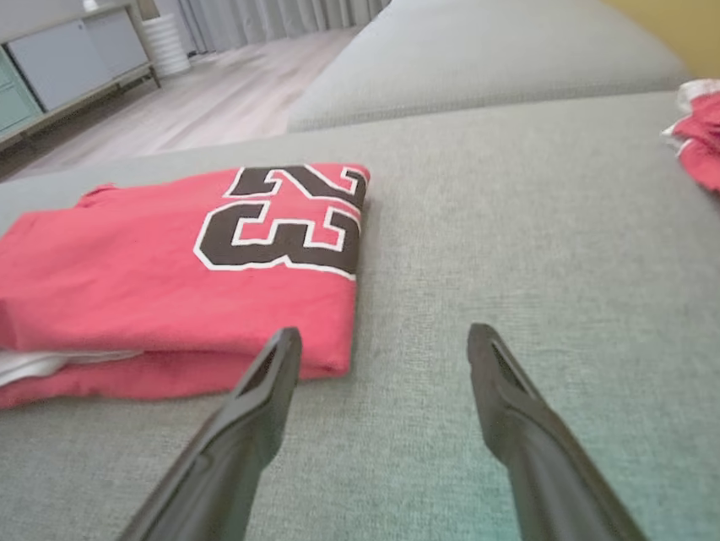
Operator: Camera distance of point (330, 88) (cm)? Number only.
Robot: 63.6
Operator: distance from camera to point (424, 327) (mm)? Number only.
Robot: 172
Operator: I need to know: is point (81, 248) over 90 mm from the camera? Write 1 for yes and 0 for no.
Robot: 1
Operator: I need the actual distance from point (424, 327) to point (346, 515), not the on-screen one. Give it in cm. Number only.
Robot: 7.7
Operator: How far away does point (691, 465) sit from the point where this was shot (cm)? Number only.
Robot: 11.4
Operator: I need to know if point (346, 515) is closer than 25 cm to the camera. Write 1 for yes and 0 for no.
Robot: 1
